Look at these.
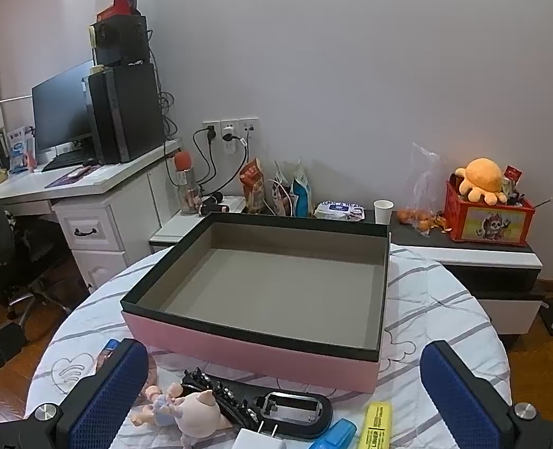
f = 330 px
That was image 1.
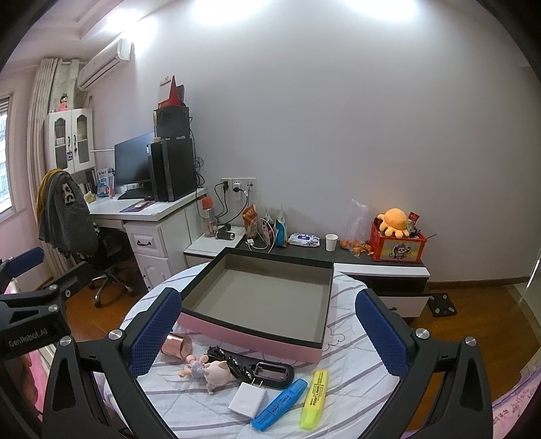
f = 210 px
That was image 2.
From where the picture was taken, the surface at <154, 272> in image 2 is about 113 cm away.
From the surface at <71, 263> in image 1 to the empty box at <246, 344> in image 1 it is 199 cm.
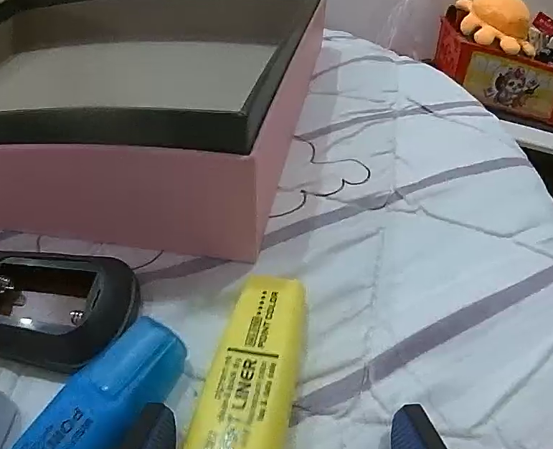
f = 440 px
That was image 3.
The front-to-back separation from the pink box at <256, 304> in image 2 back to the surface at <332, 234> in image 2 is 80 cm.
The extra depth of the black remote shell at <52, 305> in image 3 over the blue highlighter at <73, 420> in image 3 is 4 cm.
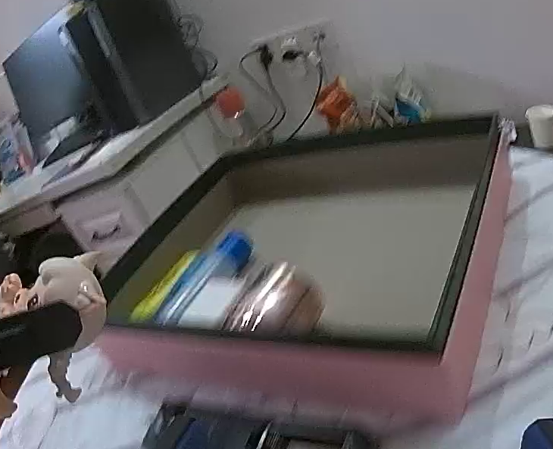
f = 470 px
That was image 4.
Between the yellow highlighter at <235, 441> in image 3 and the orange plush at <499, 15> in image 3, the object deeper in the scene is the orange plush.
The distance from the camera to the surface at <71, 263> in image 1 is 179 cm.
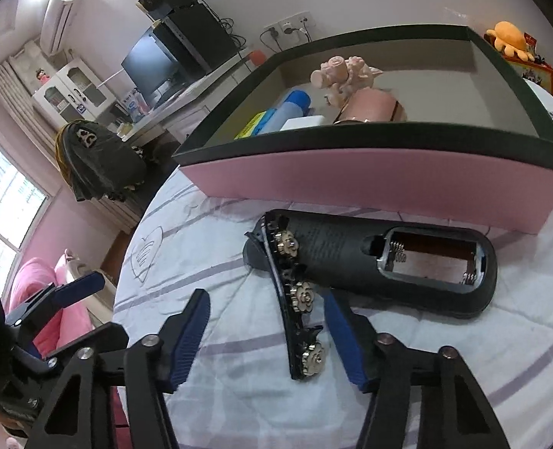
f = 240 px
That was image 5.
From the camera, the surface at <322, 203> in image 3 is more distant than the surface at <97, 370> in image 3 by 8 cm.
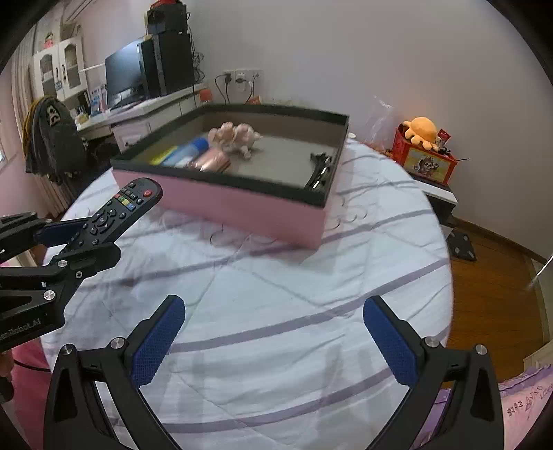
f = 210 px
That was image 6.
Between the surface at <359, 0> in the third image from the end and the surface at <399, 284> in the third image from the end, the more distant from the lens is the surface at <359, 0> in the third image from the end.
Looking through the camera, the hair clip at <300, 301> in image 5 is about 11 cm away.
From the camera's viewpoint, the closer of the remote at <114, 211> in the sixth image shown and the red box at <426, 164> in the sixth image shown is the remote.
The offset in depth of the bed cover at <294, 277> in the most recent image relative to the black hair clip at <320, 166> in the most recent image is -9 cm.
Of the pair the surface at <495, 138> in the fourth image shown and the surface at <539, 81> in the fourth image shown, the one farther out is the surface at <539, 81> in the fourth image shown.
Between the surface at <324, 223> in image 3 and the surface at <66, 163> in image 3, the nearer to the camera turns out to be the surface at <66, 163> in image 3.
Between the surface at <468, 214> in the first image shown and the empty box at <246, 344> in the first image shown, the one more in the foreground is the empty box at <246, 344> in the first image shown.
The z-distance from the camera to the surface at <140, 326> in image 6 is 7 cm.
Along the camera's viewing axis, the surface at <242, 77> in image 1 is 122 cm out.
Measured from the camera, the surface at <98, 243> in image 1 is 105 cm away.
